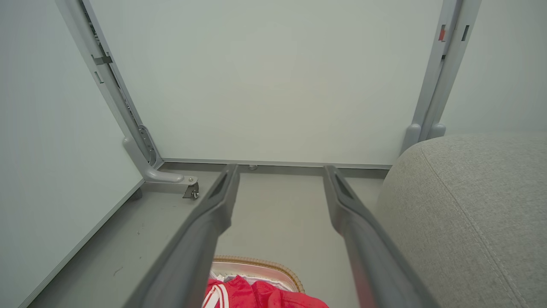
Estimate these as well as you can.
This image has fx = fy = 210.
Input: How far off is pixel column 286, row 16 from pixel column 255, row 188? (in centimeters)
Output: 52.7 centimeters
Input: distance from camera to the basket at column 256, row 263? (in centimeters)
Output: 38.7 centimeters
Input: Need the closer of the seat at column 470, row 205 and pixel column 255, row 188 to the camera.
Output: the seat at column 470, row 205
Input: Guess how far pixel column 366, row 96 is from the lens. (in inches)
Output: 22.5 inches
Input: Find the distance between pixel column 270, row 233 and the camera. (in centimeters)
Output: 59.1 centimeters
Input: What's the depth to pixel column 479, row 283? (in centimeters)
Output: 19.1 centimeters
